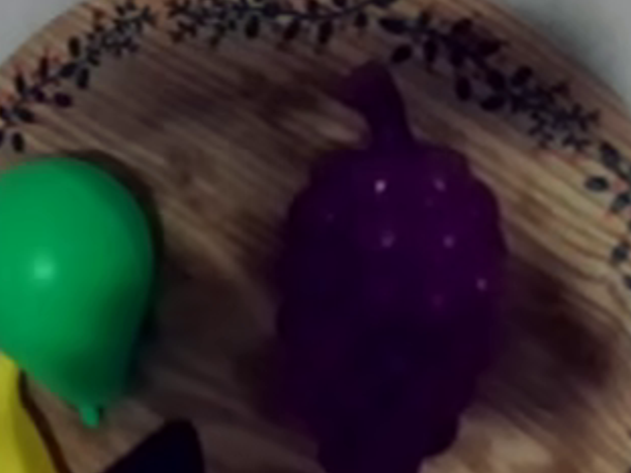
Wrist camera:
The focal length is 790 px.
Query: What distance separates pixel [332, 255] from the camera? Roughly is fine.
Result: 8in.
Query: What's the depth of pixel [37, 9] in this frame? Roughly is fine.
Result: 11in.
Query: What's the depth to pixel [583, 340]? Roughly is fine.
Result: 9in.
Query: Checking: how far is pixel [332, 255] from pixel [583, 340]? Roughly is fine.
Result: 3in.
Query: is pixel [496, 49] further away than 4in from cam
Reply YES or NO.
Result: YES.
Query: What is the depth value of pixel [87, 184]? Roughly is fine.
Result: 9in.
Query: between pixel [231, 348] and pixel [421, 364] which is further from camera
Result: Pixel [231, 348].
